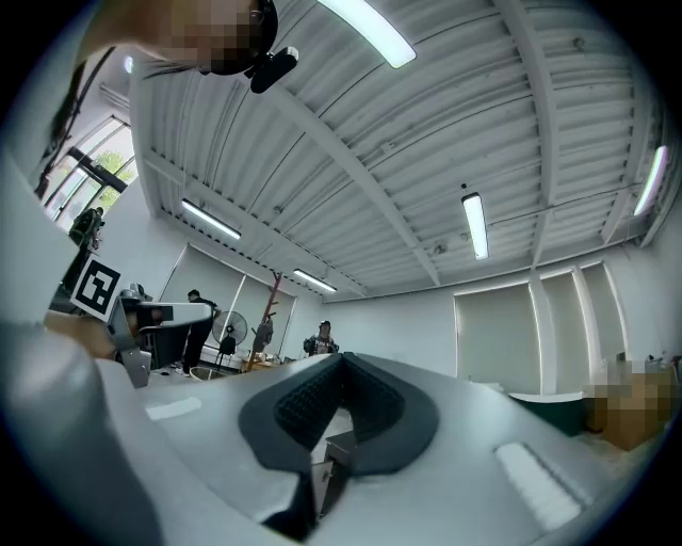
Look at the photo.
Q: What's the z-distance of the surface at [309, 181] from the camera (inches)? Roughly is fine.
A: approximately 70 in
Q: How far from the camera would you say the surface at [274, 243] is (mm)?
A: approximately 2959 mm
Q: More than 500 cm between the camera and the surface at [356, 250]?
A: no
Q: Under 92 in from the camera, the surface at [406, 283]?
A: no
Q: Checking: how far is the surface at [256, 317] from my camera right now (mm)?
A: approximately 4101 mm
